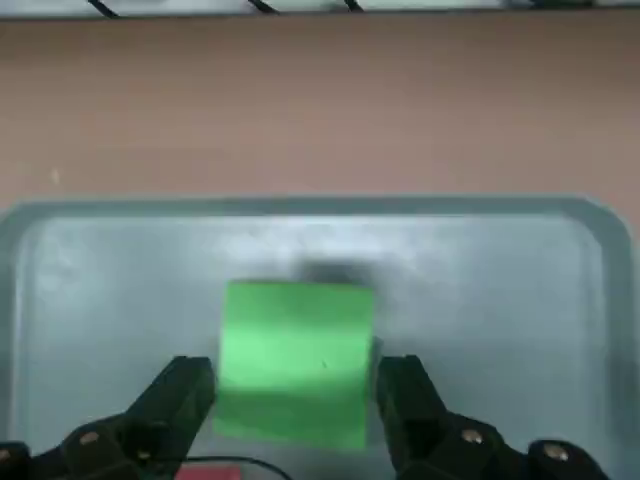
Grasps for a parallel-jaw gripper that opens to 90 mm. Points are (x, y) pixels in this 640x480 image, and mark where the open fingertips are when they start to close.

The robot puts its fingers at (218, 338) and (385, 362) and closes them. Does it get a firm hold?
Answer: Yes

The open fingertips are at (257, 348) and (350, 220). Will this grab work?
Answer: No

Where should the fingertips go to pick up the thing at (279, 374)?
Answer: [[214, 341], [389, 354]]

